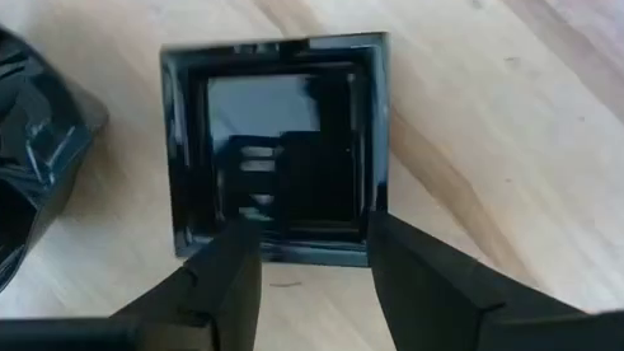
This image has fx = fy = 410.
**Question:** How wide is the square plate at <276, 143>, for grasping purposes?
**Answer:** 6 centimetres.

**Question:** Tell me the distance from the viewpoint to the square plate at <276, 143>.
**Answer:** 12 centimetres.

